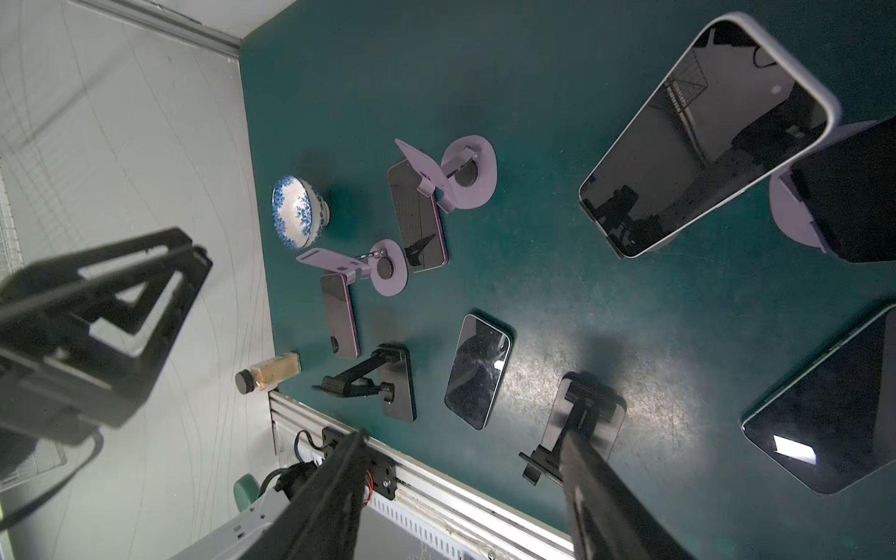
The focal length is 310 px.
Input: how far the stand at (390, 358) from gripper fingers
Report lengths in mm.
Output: It's 417 mm.
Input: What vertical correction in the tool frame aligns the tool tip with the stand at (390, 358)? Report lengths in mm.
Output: Move 244 mm down.
